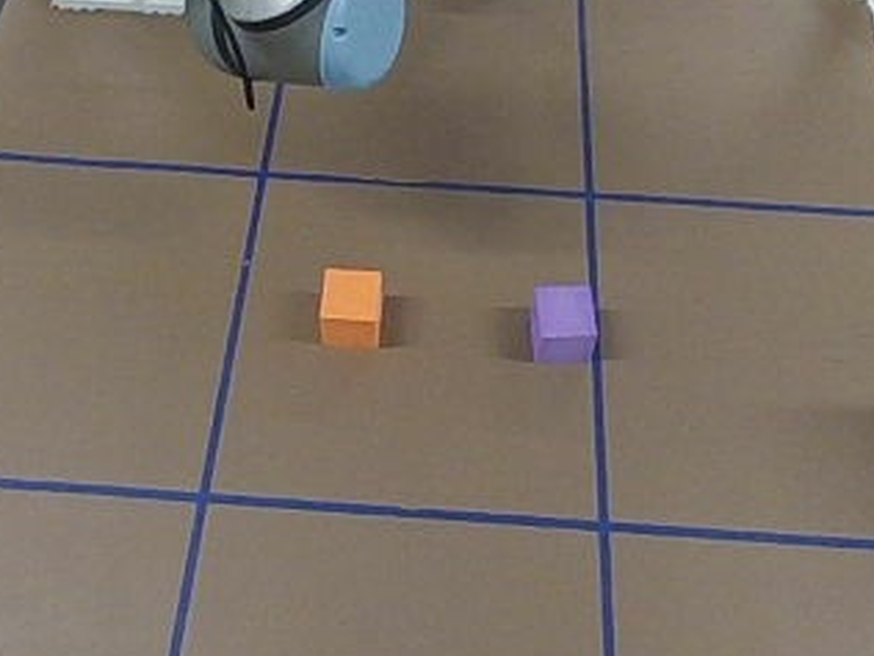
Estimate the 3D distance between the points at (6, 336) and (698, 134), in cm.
85.7
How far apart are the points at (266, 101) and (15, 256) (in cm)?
36.1
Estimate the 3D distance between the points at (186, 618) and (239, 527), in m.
0.095
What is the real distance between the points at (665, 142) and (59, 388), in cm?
77.1
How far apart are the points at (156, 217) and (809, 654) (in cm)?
82.2
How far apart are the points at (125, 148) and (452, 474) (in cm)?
57.4
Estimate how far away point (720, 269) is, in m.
1.173
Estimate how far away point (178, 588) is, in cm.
97.2
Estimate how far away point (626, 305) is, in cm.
114.7
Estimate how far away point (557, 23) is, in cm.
139.7
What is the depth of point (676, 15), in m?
1.407
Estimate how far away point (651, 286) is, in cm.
115.9
